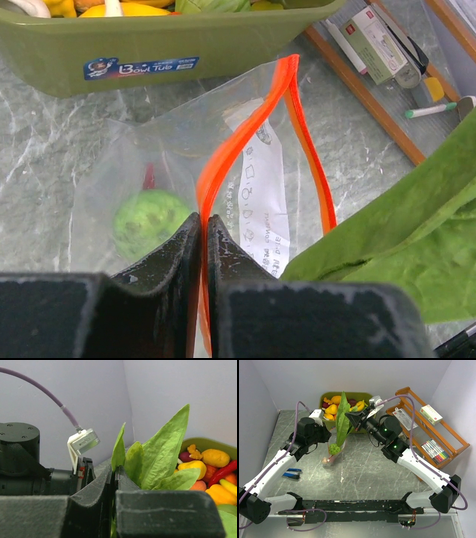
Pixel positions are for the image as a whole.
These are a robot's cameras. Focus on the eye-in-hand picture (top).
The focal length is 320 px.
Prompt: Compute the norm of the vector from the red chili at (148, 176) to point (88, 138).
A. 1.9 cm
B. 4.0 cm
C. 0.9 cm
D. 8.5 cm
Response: D

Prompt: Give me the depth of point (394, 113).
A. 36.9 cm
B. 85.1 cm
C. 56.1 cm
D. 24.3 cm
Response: C

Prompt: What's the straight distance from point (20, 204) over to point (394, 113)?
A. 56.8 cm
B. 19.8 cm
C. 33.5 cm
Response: A

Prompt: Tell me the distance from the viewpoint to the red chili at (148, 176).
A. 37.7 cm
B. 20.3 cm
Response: A

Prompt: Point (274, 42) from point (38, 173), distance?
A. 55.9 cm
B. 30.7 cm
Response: B

